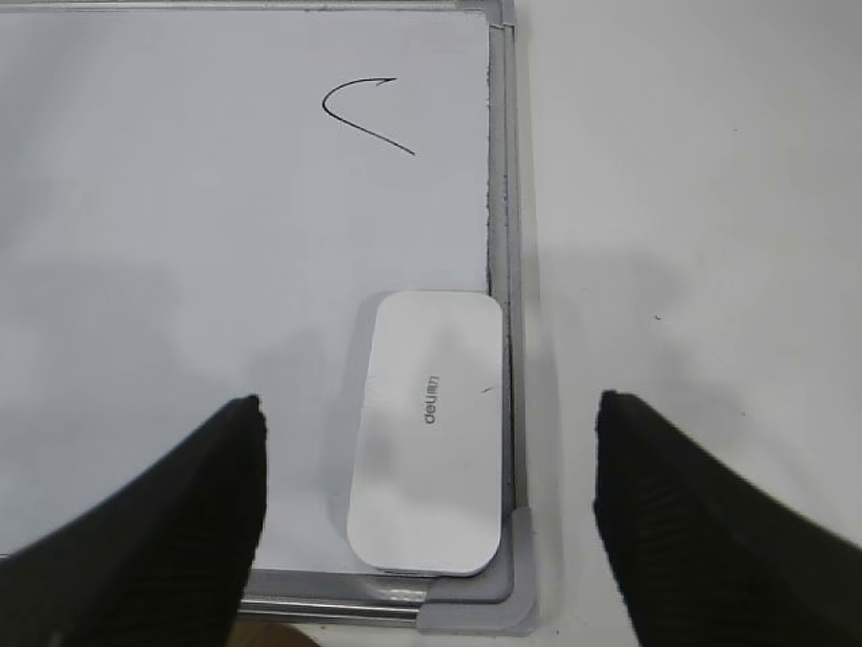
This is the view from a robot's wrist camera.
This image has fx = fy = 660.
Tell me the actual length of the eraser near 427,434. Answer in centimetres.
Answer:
Best guess, 13.0 cm.
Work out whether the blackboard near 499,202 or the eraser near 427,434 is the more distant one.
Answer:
My answer is the blackboard.
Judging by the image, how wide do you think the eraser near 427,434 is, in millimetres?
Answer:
61 mm wide.
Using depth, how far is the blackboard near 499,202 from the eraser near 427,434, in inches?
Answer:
About 6.8 in apart.
